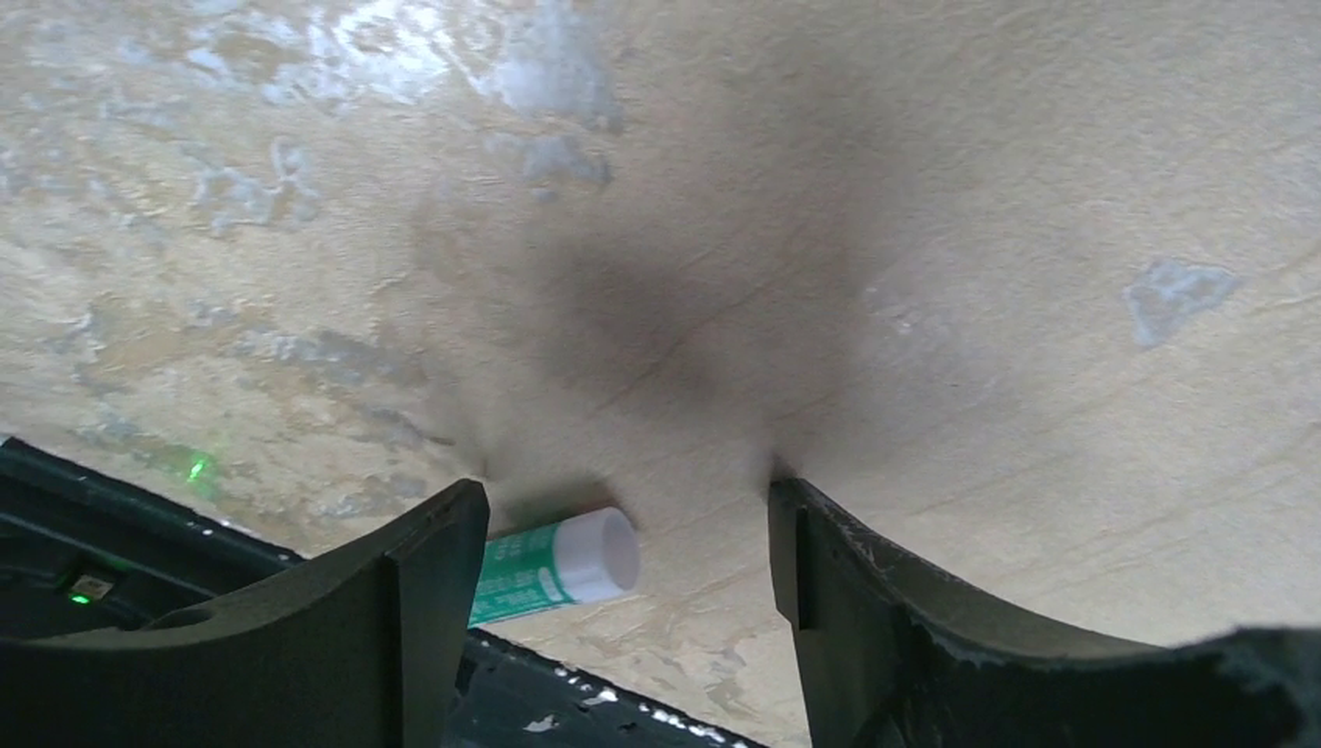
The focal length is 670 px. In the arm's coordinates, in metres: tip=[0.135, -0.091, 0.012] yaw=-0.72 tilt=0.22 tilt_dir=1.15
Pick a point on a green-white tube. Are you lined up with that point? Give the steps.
Green-white tube: at (552, 564)
Where the gripper would land: (637, 478)
Offset right in the image ≈ -0.017 m
Offset up in the image ≈ -0.012 m
Image right, in the arm's axes = (cos(yaw), sin(yaw)) = (cos(-0.72), sin(-0.72)) = (0.752, -0.659)
Image up, in the arm's axes = (-sin(yaw), cos(yaw)) = (0.659, 0.752)
Move = offset right × image right + offset up × image up = -0.017 × (0.752, -0.659) + (-0.012) × (0.659, 0.752) = (-0.021, 0.002) m
New position = tip + move = (0.135, -0.091) + (-0.021, 0.002) = (0.114, -0.089) m
Length of the move = √((-0.021)² + 0.002²) = 0.021 m
Lined up (within 0.02 m)? 0.021 ≥ 0.02, so no
